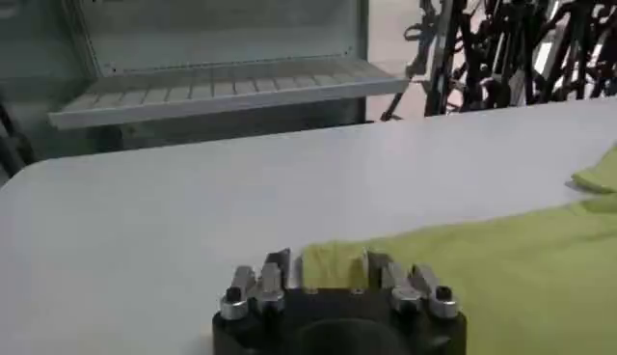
Question: Between the table at (144,232) and the T-shirt at (501,279), what's the distance? Answer in cm.
Answer: approximately 27.3 cm

Question: From the camera's point of view, is the table at (144,232) or the T-shirt at (501,279) farther away?
Answer: the table

Question: Depth comparison between the surface at (353,273) and the surface at (398,67): which is farther?
Answer: the surface at (398,67)

